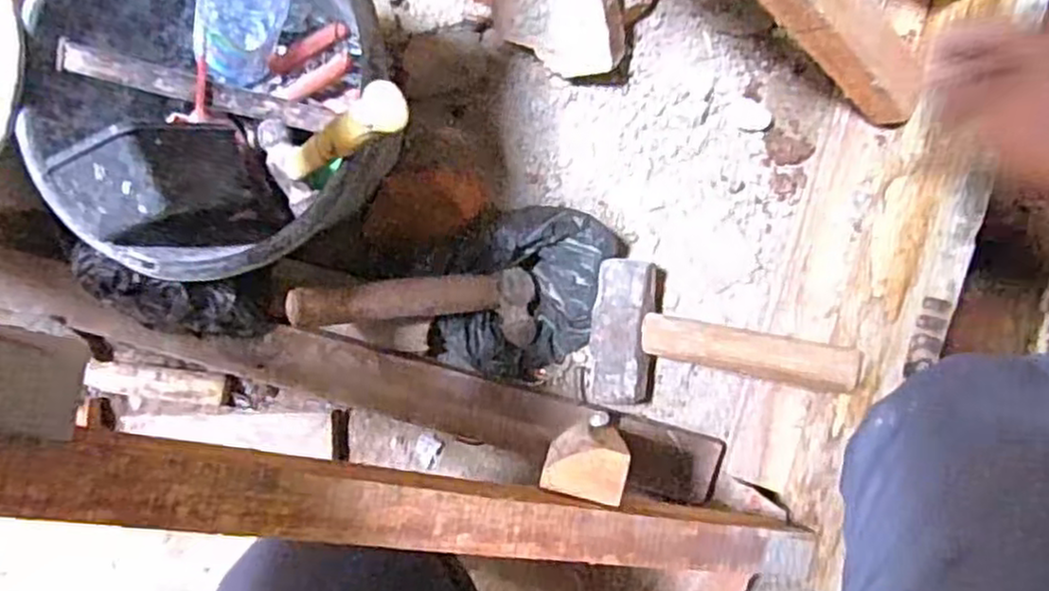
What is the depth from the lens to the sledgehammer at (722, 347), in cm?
61.3
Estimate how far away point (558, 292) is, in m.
0.64
